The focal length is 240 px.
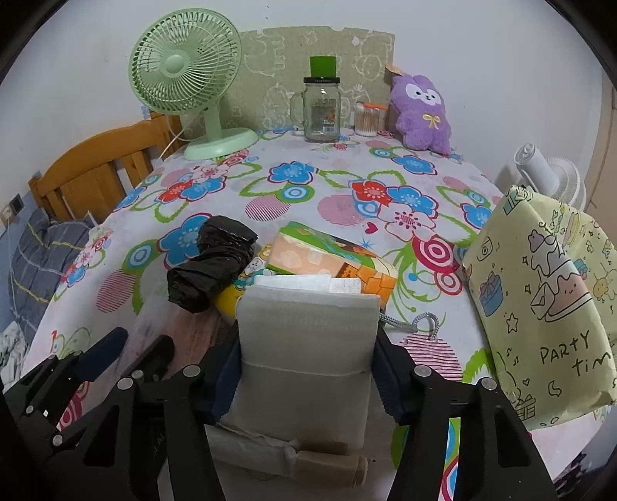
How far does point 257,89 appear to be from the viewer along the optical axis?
1.519 feet

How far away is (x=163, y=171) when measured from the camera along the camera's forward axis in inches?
15.62

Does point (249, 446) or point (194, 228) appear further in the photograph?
point (194, 228)

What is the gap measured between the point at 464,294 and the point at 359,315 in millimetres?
146

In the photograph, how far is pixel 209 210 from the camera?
0.904ft

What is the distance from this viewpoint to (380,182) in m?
0.312

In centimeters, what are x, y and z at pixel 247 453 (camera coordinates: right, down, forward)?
(-2.9, 9.4, 8.8)

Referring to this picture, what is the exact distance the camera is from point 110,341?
0.388 ft

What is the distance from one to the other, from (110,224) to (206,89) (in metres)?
0.275

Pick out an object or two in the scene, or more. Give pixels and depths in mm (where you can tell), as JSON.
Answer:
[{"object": "green fan", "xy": [185, 77], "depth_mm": 260}, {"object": "glass jar mug", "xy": [319, 112]}, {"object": "cotton swab cup", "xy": [366, 119], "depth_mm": 450}, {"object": "folded white cloth pack", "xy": [306, 339], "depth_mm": 93}, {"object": "purple plush toy", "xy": [420, 112], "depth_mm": 386}]

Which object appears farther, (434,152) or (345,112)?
(345,112)

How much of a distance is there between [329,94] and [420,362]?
0.454 meters

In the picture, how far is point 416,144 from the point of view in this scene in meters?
0.414

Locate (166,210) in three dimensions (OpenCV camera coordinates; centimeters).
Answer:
(-19.8, -7.6, 28.7)

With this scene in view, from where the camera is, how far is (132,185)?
23.39 inches

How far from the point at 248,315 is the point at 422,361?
12.2cm

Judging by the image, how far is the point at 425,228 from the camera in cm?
23.9

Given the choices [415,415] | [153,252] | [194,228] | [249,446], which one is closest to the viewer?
[415,415]
